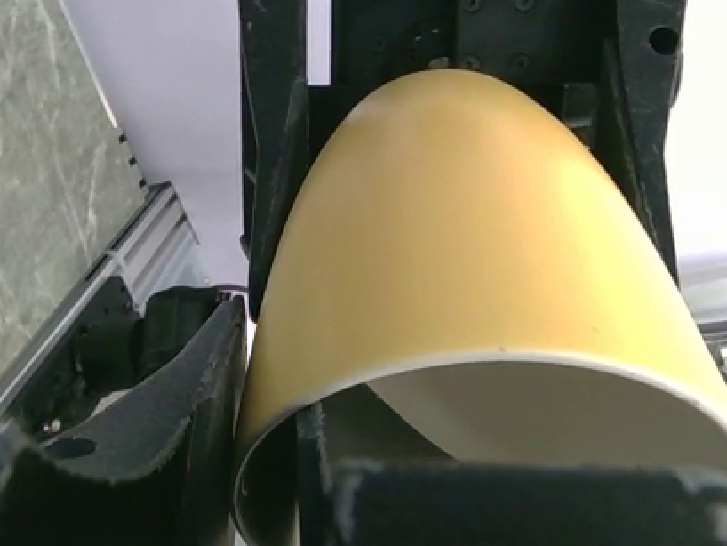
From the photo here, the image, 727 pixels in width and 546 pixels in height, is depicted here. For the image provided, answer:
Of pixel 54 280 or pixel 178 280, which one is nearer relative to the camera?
pixel 54 280

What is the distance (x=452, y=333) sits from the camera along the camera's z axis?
8.8 centimetres

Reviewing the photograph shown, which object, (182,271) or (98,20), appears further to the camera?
(182,271)

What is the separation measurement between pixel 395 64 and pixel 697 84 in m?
0.67

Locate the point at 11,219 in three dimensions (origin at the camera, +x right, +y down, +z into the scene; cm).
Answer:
(-29.5, -4.4, 55.8)

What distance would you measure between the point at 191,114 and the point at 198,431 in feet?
2.50

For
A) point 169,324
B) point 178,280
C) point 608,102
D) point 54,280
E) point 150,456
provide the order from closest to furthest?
point 150,456 < point 608,102 < point 169,324 < point 54,280 < point 178,280

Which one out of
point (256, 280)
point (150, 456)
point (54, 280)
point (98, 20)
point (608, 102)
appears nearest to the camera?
point (150, 456)

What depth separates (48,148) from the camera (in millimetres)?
623

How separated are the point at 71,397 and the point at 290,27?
49.2cm

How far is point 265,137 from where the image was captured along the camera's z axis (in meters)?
0.17

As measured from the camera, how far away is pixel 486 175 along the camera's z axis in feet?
0.37

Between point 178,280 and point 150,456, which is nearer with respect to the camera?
point 150,456

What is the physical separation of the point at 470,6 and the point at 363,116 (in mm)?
79

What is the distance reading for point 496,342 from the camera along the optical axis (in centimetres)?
8.7

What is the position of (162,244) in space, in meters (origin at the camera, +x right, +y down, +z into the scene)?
(-0.236, -0.033, 0.801)

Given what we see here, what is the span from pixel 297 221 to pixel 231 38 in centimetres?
67.8

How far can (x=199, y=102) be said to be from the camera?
2.579 ft

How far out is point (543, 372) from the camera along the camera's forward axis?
144 millimetres

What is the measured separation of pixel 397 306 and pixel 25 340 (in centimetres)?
54.2

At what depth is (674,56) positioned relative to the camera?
17.9 cm

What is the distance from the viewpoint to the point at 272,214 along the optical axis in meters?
0.16

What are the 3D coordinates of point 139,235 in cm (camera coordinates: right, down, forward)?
(-24.9, -4.1, 75.4)
